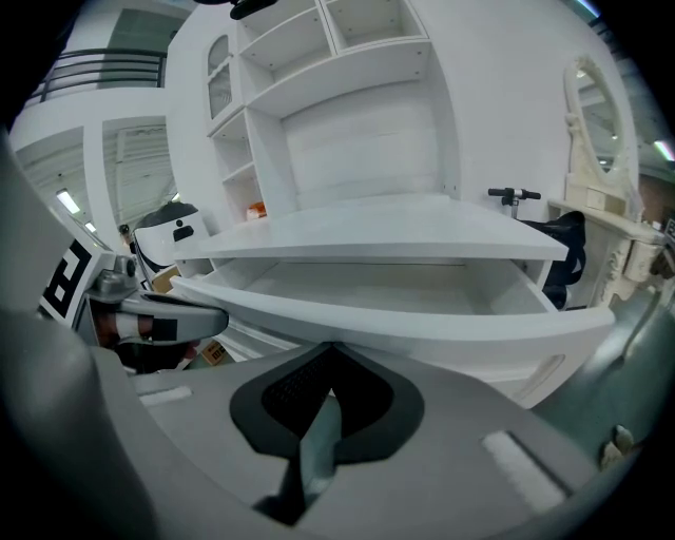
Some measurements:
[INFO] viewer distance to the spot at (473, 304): 18.6 centimeters
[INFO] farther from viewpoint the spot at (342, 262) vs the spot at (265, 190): the spot at (265, 190)
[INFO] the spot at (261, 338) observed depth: 14.5 centimeters
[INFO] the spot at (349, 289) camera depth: 28.1 centimeters
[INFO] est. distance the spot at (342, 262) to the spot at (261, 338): 28.4 centimeters
